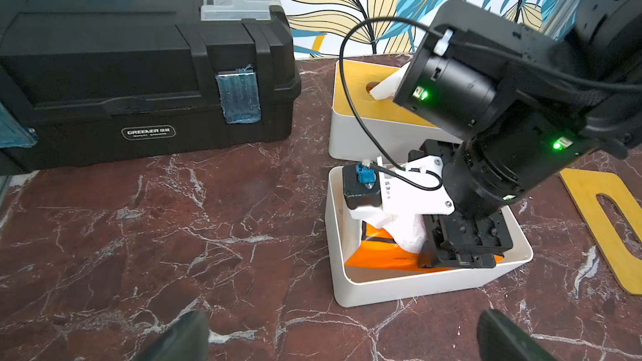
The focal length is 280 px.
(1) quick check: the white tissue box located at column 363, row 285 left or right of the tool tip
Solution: Right, as far as I can tell.
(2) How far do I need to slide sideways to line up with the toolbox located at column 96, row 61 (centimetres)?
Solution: Roughly 25.5 cm left.
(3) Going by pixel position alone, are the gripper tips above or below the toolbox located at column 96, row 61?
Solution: The gripper tips appear below the toolbox located at column 96, row 61 in the frame.
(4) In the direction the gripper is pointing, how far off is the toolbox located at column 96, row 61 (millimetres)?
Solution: The toolbox located at column 96, row 61: 244 mm.
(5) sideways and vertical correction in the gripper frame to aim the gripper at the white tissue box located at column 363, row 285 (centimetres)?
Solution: Shift 2.1 cm right and 13.9 cm down.
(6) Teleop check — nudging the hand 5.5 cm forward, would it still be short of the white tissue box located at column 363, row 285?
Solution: Yep
